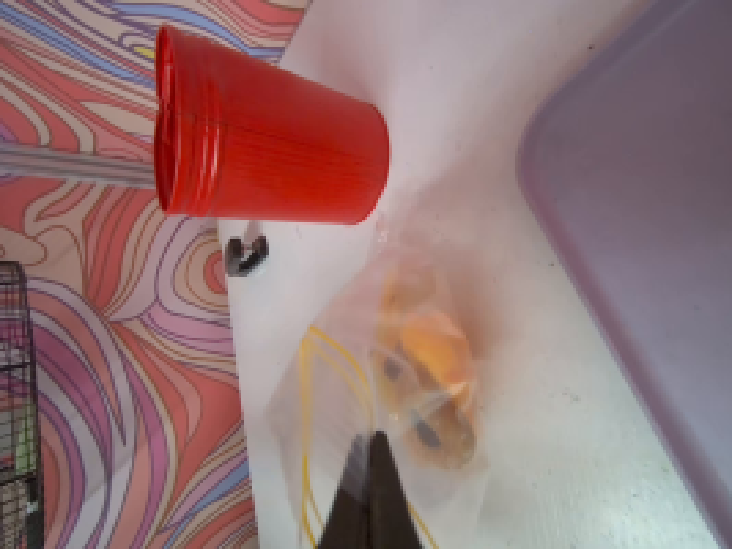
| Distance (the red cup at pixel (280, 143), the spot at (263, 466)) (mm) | 497 |
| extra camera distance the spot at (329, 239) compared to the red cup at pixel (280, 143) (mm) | 144 |
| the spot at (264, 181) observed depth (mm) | 209 |
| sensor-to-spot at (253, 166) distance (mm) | 199 |
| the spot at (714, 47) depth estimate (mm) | 124 |
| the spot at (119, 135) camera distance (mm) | 516 |
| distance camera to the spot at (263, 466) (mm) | 511 |
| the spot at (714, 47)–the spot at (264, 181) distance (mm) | 233 |
